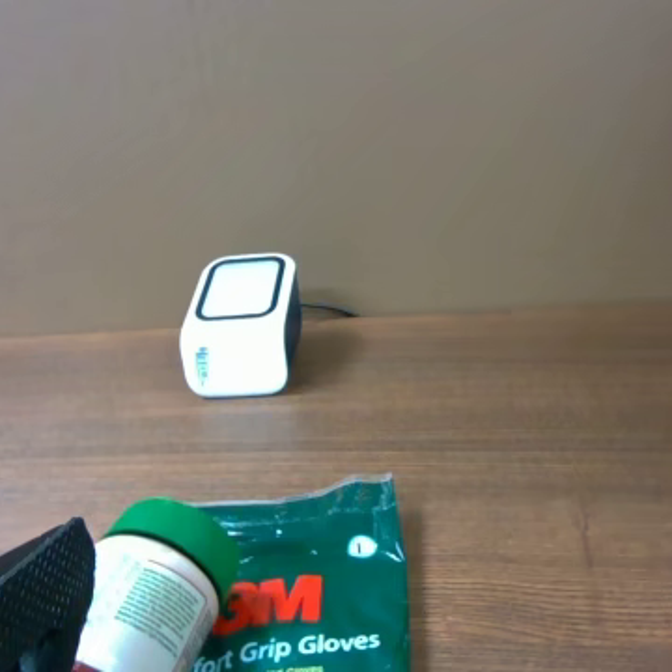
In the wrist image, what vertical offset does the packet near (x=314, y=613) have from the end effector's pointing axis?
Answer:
6.8 inches down.
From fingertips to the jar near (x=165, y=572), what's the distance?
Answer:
~8.2 inches.
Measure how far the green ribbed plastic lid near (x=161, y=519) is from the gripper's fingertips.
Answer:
~8.7 inches.
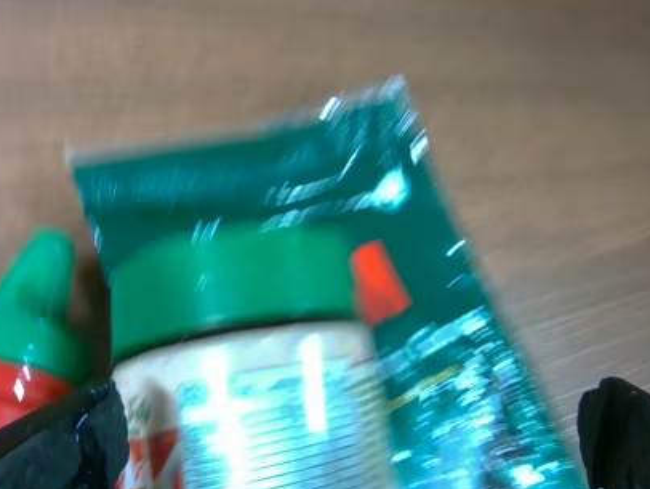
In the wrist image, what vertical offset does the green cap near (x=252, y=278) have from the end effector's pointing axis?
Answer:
0.3 inches up.
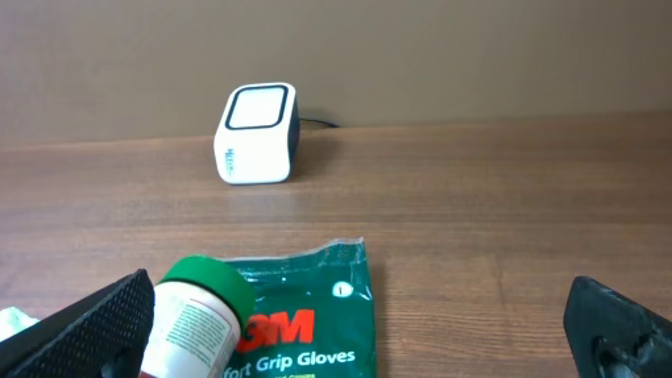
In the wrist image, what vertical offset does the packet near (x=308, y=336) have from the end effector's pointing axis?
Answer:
6.8 inches down.
